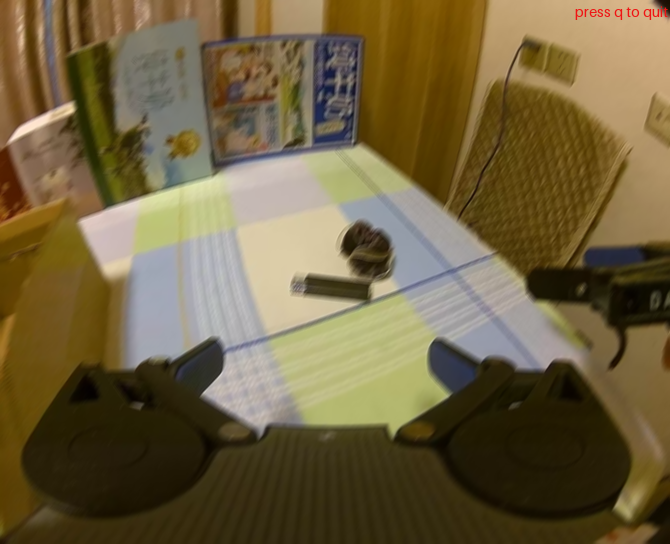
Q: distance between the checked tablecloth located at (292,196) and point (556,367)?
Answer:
About 420 millimetres.
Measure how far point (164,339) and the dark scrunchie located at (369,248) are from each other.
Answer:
About 227 millimetres.
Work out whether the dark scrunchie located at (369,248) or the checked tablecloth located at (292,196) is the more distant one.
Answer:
The checked tablecloth.
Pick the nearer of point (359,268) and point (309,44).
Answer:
Point (359,268).
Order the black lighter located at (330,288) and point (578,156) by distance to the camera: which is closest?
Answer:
The black lighter located at (330,288).
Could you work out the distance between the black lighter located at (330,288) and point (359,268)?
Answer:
About 41 millimetres.
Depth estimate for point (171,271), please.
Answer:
About 333 millimetres.
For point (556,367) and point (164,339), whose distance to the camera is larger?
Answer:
Point (164,339).
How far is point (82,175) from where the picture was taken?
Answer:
About 364 millimetres.
